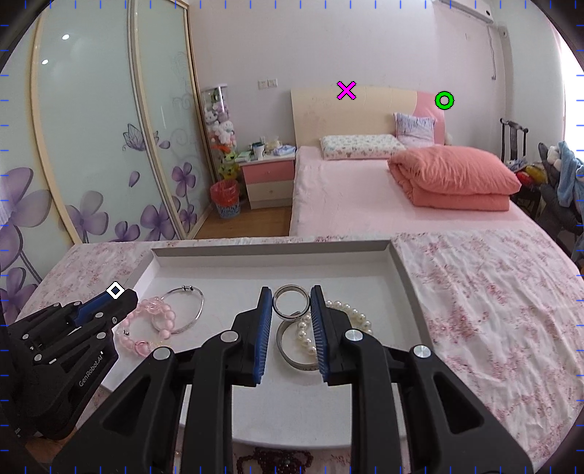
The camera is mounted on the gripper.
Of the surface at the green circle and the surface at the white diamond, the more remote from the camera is the surface at the green circle.
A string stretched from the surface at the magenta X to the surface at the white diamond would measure 2.09 m.
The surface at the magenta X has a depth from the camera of 1.63 m.
